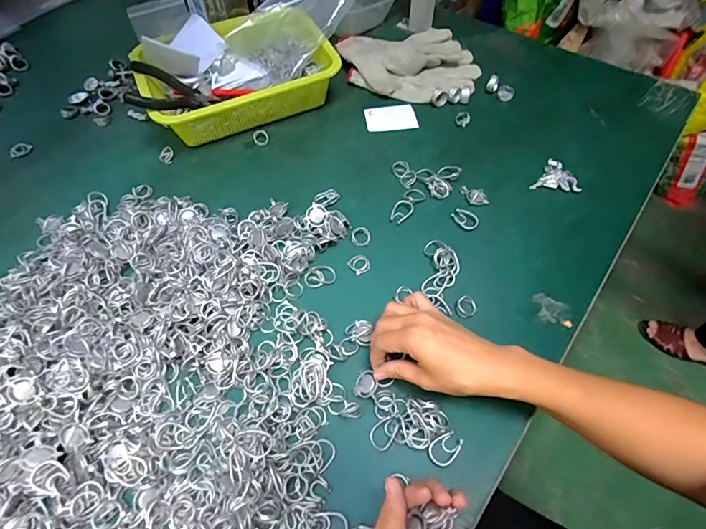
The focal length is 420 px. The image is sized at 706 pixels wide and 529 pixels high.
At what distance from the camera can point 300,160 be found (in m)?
0.592

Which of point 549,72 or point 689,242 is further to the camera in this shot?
point 689,242

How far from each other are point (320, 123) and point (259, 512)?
0.500 meters

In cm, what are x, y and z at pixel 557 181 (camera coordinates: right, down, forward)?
(26.3, -10.7, 54.7)

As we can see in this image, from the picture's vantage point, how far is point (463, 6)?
1.964m

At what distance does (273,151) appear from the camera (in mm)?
603

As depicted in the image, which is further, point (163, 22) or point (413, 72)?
point (413, 72)

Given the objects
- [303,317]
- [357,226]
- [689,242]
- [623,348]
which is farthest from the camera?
[689,242]

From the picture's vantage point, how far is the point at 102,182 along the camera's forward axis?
57.9 centimetres

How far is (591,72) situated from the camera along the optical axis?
688mm

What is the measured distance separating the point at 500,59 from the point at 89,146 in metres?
0.658

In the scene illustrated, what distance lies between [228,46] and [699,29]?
1.598m

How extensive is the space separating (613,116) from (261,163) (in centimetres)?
52.2

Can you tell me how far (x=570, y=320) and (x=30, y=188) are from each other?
27.50 inches

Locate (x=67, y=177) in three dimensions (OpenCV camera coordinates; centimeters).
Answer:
(-39.3, -12.0, 58.4)

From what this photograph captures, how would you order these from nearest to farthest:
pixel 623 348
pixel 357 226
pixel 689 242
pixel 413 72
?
pixel 357 226
pixel 413 72
pixel 623 348
pixel 689 242

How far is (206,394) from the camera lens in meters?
0.409

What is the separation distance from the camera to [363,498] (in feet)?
1.201

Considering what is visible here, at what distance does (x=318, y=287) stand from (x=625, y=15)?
54.41 inches

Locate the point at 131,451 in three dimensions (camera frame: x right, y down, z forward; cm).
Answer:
(-19.7, 16.7, 37.7)

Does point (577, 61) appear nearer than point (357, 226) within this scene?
No

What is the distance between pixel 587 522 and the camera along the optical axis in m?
0.962

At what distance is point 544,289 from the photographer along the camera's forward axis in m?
0.476
